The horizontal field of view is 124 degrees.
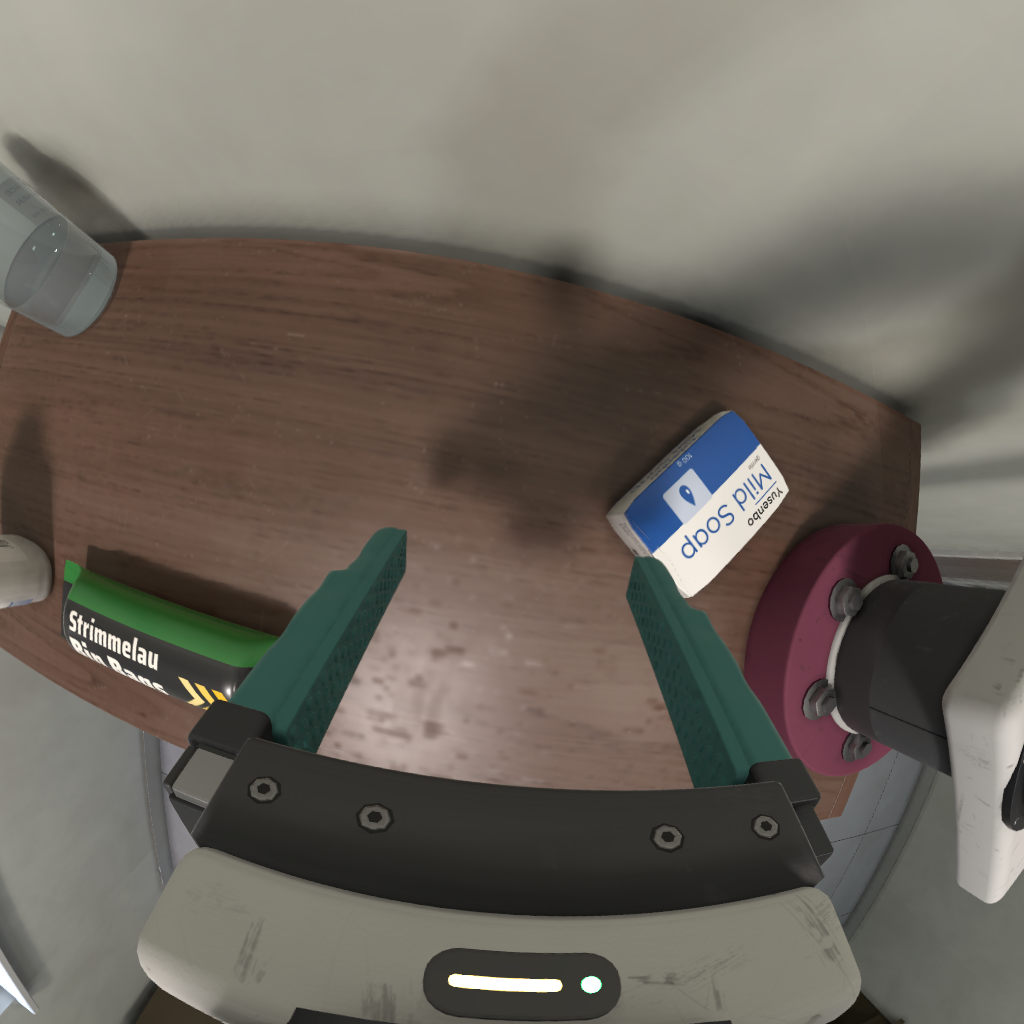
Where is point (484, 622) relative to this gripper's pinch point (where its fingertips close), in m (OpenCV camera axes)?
(-0.017, 0.041, 0.084)

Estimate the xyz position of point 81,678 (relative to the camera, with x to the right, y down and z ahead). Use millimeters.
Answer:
(-307, 119, 222)

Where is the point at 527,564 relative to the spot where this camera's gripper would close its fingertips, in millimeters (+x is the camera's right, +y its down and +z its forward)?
(6, 10, 87)

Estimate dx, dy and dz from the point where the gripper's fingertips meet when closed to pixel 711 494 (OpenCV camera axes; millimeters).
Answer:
(101, -28, 63)

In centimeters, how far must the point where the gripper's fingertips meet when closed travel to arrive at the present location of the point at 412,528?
10.0

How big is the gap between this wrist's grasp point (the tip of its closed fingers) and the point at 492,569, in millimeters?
87

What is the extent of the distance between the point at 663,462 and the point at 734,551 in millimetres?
62

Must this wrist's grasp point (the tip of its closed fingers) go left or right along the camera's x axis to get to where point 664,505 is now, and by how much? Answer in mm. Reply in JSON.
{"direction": "right", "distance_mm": 74}

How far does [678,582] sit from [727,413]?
0.10 metres

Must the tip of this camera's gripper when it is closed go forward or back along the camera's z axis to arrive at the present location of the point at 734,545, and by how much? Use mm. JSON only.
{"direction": "forward", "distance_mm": 64}

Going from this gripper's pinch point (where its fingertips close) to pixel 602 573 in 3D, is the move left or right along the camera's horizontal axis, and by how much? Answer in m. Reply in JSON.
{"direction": "right", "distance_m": 0.048}

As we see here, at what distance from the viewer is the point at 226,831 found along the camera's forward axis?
0.131ft

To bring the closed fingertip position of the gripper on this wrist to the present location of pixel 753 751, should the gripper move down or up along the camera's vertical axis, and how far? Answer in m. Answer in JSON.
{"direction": "down", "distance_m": 0.027}

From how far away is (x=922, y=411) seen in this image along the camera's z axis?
289mm

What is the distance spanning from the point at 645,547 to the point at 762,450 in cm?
8.9

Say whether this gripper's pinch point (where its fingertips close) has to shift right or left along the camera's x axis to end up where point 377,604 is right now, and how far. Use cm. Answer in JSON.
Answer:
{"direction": "left", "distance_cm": 4.1}

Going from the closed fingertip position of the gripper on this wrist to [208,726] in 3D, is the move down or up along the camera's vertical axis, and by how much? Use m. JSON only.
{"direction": "down", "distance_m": 0.017}

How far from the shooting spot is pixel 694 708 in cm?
9.4

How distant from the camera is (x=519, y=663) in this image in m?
0.25

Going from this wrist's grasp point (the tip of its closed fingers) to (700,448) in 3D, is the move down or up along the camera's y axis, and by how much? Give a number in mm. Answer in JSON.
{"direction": "up", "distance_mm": 52}
